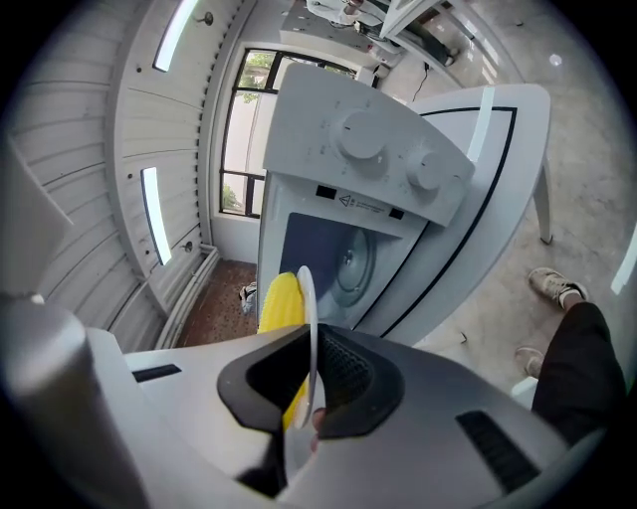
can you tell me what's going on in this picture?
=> a gripper is holding a white plate-like item with a yellow corn-like object in front of an open white appliance, with a person's leg off to the right.
Could you estimate how far the microwave at (x=368, y=150) is from the camera?
=> 10.8 cm
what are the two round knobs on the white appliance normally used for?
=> they're normally turned to adjust the appliance's settings.
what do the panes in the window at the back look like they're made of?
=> they look like they're made of clear glass.
So how far away from us is the surface at (x=415, y=274) in this picture?
=> 22.7 cm
